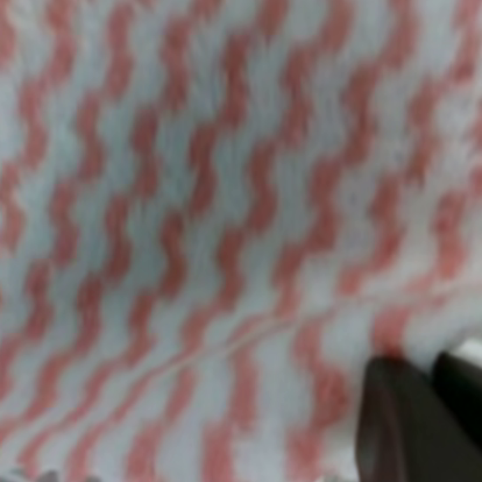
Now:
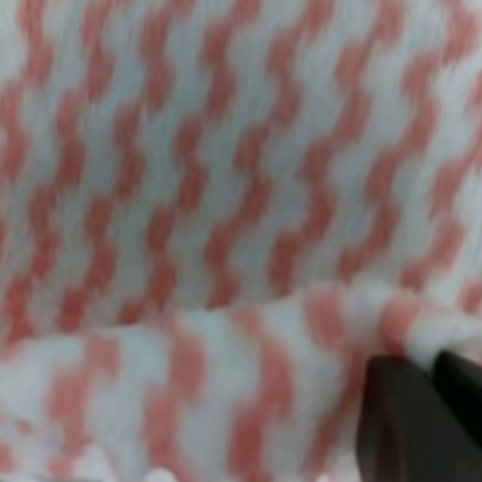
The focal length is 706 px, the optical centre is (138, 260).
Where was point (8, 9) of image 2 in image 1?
out of view
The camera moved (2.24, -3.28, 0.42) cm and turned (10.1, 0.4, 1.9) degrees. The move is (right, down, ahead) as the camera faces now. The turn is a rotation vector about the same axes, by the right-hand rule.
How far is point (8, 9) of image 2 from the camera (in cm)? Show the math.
Same point in image 1: out of view, so can't triangulate
Depth ≈ 17.5 cm
